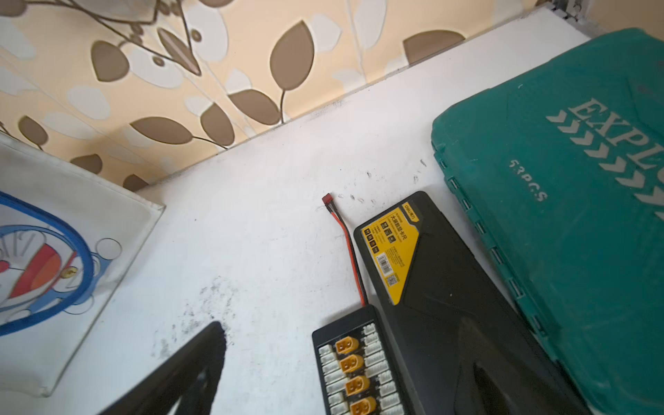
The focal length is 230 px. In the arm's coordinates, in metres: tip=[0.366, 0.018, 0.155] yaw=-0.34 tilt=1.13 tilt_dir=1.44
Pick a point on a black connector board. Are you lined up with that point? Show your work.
Black connector board: at (355, 374)
Going straight down, the gripper lands at: (400, 358)
Gap right in the image ≈ -0.038 m
Gap up in the image ≈ -0.009 m
Image right, in the arm's axes = (cos(yaw), sin(yaw)) = (cos(-0.34), sin(-0.34)) = (0.943, -0.333)
Image up, in the arm's axes = (-sin(yaw), cos(yaw)) = (0.333, 0.943)
Move = gap right · image right + gap up · image up = -0.038 · (0.943, -0.333) + (-0.009) · (0.333, 0.943) = (-0.039, 0.004) m
Goal = tip + move = (0.366, 0.018) + (-0.039, 0.004) = (0.327, 0.022) m
Length of the move = √((-0.039)² + 0.004²) = 0.039 m
Lined up (within 0.02 m)? 0.039 ≥ 0.02, so no
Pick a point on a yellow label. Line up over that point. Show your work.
Yellow label: at (391, 249)
Going straight down, the gripper lands at: (400, 358)
Gap right in the image ≈ 0.005 m (as if seen from straight overhead; perspective puts the point's pixel left of the landing spot)
Gap up in the image ≈ 0.084 m
Image right, in the arm's axes = (cos(yaw), sin(yaw)) = (cos(-0.34), sin(-0.34)) = (0.943, -0.333)
Image up, in the arm's axes = (-sin(yaw), cos(yaw)) = (0.333, 0.943)
Move = gap right · image right + gap up · image up = 0.005 · (0.943, -0.333) + 0.084 · (0.333, 0.943) = (0.033, 0.078) m
Goal = tip + move = (0.366, 0.018) + (0.033, 0.078) = (0.399, 0.096) m
Length of the move = √(0.033² + 0.078²) = 0.085 m
Lined up to begin with (within 0.02 m)? 0.085 ≥ 0.02, so no
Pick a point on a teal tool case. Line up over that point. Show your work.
Teal tool case: at (575, 180)
Going straight down, the gripper lands at: (400, 358)
Gap right in the image ≈ 0.146 m
Gap up in the image ≈ 0.096 m
Image right, in the arm's axes = (cos(yaw), sin(yaw)) = (cos(-0.34), sin(-0.34)) = (0.943, -0.333)
Image up, in the arm's axes = (-sin(yaw), cos(yaw)) = (0.333, 0.943)
Move = gap right · image right + gap up · image up = 0.146 · (0.943, -0.333) + 0.096 · (0.333, 0.943) = (0.170, 0.042) m
Goal = tip + move = (0.366, 0.018) + (0.170, 0.042) = (0.536, 0.060) m
Length of the move = √(0.170² + 0.042²) = 0.175 m
Lined up to begin with (within 0.02 m)? 0.175 ≥ 0.02, so no
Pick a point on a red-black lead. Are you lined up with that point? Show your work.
Red-black lead: at (345, 233)
Going straight down, the gripper lands at: (400, 358)
Gap right in the image ≈ -0.048 m
Gap up in the image ≈ 0.117 m
Image right, in the arm's axes = (cos(yaw), sin(yaw)) = (cos(-0.34), sin(-0.34)) = (0.943, -0.333)
Image up, in the arm's axes = (-sin(yaw), cos(yaw)) = (0.333, 0.943)
Move = gap right · image right + gap up · image up = -0.048 · (0.943, -0.333) + 0.117 · (0.333, 0.943) = (-0.006, 0.126) m
Goal = tip + move = (0.366, 0.018) + (-0.006, 0.126) = (0.360, 0.144) m
Length of the move = √((-0.006)² + 0.126²) = 0.126 m
Lined up (within 0.02 m)? 0.126 ≥ 0.02, so no
